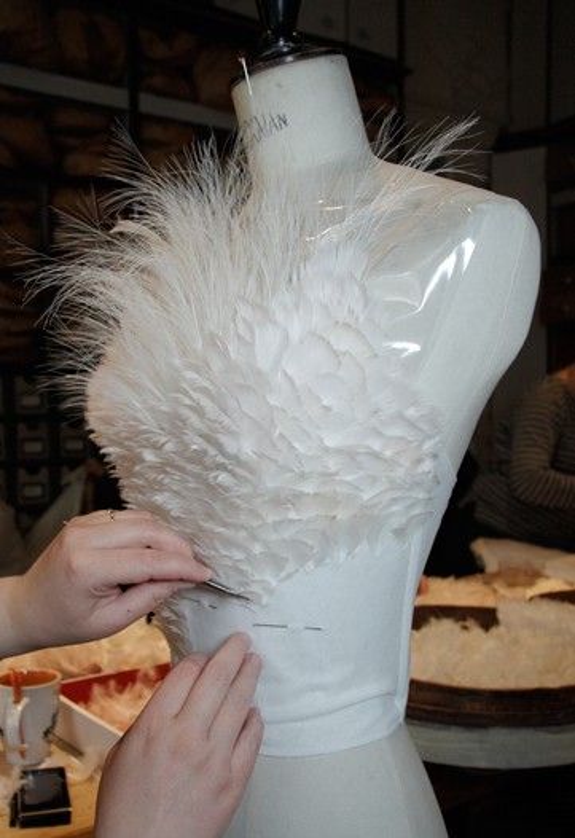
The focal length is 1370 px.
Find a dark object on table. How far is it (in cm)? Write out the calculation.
Location: (40, 798)
Opposite edges: (18, 827), (64, 770)
Apparent size = √((64 − 18)² + (827 − 770)²) = 73 px
Physical size ≈ 8.5 cm
Distance from the camera = focal length × physical size / apparent size = 1370 × 8.5 / 73 = 159.5 cm
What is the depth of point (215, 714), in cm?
125.6
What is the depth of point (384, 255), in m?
1.28
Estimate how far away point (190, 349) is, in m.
1.26
